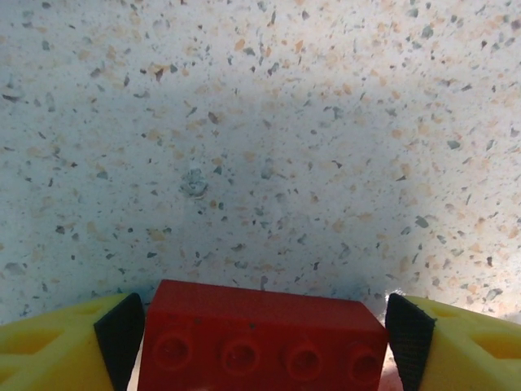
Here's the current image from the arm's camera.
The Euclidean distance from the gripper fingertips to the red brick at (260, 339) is 0.5in.
